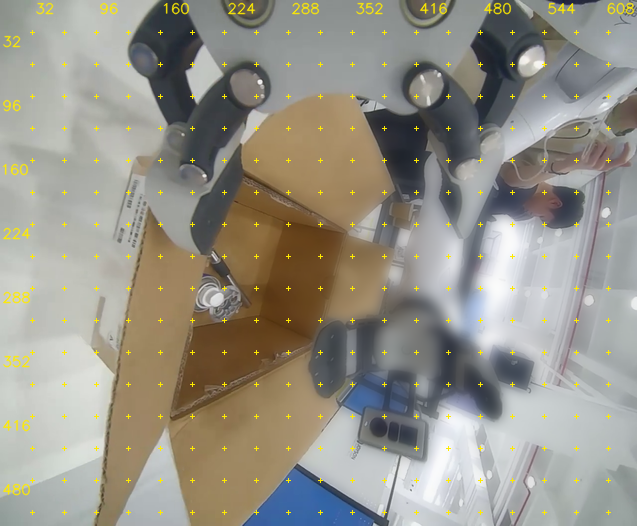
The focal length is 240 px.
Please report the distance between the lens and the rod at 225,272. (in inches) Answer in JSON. {"result_in": 15.6}
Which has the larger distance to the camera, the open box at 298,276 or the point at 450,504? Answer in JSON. {"result": "point at 450,504"}
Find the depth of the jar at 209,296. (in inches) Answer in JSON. {"result_in": 10.5}
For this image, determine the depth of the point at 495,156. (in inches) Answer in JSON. {"result_in": 3.1}
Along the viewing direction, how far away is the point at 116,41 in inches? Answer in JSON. {"result_in": 8.7}
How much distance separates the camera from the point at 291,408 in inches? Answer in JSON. {"result_in": 13.2}
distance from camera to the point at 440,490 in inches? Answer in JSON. {"result_in": 161.9}
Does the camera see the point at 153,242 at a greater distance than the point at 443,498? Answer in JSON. {"result": false}
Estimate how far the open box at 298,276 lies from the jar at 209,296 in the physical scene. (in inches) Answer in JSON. {"result_in": 9.6}
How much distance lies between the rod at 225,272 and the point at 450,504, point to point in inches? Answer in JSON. {"result_in": 245.7}
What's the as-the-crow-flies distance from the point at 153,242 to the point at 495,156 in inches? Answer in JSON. {"result_in": 5.0}
